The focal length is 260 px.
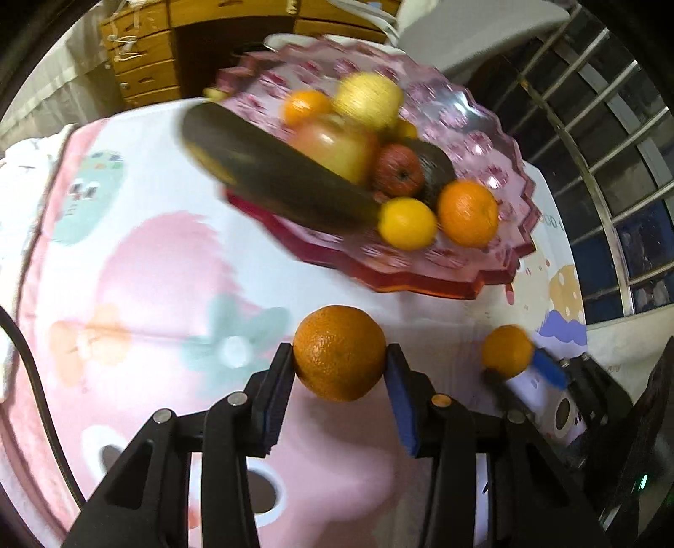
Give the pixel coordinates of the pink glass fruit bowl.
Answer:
[485,139]

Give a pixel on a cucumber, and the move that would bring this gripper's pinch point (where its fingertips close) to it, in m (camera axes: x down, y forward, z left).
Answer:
[270,169], offset (-0.082, -0.036, 0.026)

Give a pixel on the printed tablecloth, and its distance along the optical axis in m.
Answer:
(160,261), 0.163 m

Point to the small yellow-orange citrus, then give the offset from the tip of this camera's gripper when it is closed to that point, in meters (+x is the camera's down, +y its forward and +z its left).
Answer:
(407, 224), offset (-0.070, 0.013, -0.041)

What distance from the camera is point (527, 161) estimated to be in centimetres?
46.5

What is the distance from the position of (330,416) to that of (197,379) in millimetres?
93

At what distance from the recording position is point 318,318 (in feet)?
0.367

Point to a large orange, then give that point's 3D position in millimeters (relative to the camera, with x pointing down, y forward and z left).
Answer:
[339,352], at (27, 103, -2)

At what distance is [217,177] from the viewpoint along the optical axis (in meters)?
0.093

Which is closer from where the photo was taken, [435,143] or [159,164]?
[159,164]

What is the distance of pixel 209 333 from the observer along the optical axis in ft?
0.520

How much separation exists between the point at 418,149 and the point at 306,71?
0.143m

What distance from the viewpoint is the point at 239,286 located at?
6.74 inches

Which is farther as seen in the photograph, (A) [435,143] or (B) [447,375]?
(A) [435,143]

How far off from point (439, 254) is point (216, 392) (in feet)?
0.560

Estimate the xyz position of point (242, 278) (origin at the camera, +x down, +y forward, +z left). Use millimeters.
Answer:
(-5, 173, 65)

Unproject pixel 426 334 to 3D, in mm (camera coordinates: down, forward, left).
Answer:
(38, 189, -70)

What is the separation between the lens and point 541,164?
0.422m

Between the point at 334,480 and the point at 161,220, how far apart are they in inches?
9.33

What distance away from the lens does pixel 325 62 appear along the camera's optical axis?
0.627ft

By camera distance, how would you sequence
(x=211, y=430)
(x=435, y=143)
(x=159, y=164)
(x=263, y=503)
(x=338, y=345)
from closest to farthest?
(x=211, y=430) → (x=338, y=345) → (x=263, y=503) → (x=159, y=164) → (x=435, y=143)

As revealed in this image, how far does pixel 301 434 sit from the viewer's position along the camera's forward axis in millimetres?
153
